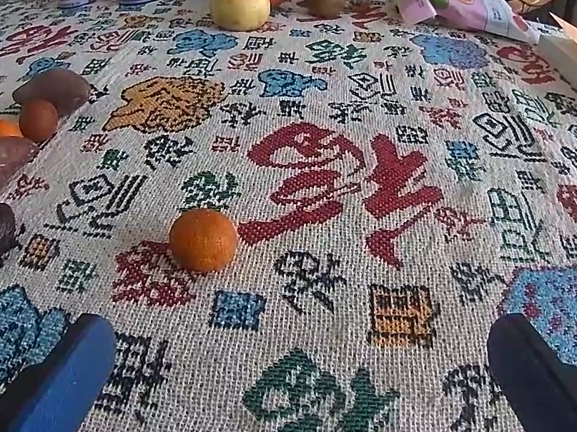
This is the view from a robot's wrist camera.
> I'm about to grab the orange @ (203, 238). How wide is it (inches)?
1.3 inches
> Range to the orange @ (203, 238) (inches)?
7.7 inches
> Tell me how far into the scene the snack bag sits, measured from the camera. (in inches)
19.2 inches
